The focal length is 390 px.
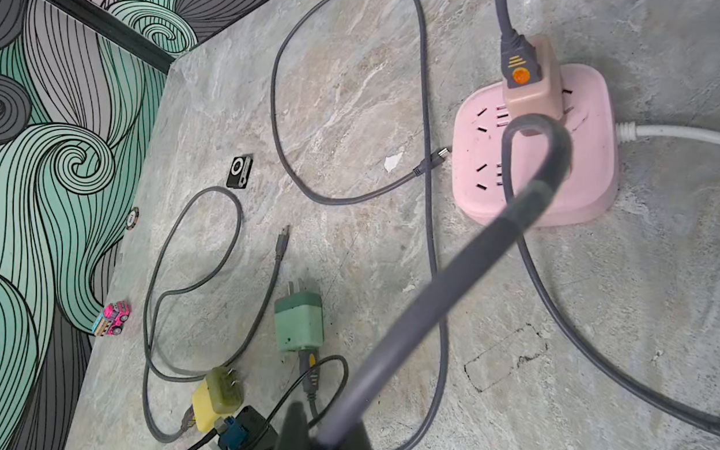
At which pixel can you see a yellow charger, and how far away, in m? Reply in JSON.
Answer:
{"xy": [216, 398], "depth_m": 0.375}

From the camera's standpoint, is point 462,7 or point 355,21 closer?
point 462,7

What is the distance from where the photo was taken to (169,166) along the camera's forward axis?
2.069ft

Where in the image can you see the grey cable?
[432,294]

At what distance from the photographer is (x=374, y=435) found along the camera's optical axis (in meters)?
0.307

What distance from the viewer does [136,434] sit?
47.5 cm

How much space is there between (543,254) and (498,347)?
0.215 feet

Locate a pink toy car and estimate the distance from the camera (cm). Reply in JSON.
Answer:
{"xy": [112, 317], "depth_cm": 55.6}

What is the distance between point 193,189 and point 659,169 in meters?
0.529

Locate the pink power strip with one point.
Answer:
[534,162]

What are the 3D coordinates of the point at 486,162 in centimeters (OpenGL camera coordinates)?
(8.8, 4.2, -28.5)

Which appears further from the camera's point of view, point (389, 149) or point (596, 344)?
point (389, 149)

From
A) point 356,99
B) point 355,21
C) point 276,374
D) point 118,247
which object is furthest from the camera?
point 118,247

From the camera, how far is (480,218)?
11.22 inches

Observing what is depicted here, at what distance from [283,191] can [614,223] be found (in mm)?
309

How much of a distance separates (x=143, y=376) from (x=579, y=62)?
57.2 cm

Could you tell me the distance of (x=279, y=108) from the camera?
49.4 cm

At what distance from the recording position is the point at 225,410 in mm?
376

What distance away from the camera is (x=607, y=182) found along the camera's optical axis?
24.3cm

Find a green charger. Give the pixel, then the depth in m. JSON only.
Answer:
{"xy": [297, 321], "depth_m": 0.346}

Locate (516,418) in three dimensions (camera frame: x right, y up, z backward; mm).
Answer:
(96, -112, -261)

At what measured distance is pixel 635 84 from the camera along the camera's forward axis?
27.7cm

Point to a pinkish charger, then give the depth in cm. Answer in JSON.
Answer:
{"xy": [531, 85], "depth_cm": 23.1}
